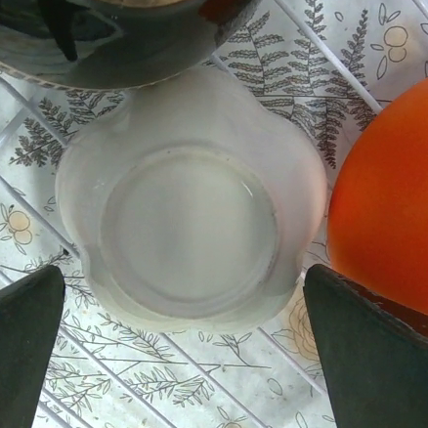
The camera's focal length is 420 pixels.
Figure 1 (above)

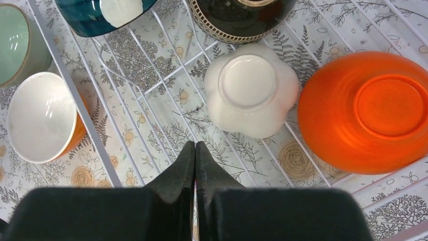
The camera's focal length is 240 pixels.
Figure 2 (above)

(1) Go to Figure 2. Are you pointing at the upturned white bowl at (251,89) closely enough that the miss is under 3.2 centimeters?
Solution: no
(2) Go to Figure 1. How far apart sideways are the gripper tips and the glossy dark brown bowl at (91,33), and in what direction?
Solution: left 1.8 centimeters
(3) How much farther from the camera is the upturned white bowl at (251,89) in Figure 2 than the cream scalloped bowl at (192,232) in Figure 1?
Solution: 9.3 centimeters
